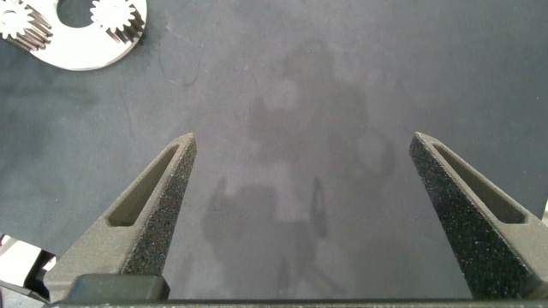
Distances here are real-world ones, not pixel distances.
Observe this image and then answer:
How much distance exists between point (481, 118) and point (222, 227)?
1.094 ft

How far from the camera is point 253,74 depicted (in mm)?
314

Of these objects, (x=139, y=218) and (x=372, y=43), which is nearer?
(x=139, y=218)

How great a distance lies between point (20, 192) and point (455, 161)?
1.228 feet

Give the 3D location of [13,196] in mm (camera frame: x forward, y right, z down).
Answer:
(280, -268, 42)

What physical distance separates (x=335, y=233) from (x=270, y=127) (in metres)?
0.14

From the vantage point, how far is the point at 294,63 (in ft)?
1.05

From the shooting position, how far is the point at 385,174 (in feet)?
1.04

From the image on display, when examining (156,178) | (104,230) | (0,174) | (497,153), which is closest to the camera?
(104,230)

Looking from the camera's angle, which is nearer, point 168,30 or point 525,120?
point 168,30

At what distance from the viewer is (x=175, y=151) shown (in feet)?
0.35

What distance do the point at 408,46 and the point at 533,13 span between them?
177 mm

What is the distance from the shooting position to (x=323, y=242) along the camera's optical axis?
305 millimetres

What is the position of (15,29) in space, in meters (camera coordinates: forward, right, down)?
(0.259, -0.244, -0.117)

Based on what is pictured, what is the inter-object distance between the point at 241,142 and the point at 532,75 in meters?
0.37

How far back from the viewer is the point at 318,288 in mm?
301

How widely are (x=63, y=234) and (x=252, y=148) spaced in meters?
0.21

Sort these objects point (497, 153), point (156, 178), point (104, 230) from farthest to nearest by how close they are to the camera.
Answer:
1. point (497, 153)
2. point (156, 178)
3. point (104, 230)

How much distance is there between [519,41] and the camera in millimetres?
351

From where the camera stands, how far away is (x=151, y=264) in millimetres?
81

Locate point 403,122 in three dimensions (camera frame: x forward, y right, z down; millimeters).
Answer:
(326, 148, -38)

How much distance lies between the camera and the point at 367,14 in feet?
1.09

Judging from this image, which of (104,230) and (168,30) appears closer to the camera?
(104,230)
